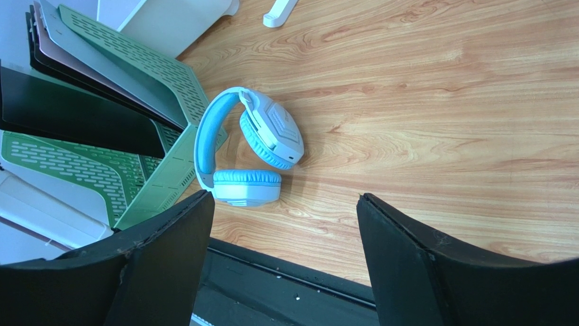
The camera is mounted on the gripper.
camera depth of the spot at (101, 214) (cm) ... 74.6
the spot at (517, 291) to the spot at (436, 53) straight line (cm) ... 39.9
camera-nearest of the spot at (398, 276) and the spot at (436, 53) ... spot at (398, 276)
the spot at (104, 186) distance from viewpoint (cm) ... 70.1
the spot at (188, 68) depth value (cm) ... 73.5
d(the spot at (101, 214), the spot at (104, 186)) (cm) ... 9.4
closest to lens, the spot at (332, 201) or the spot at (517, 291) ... spot at (517, 291)
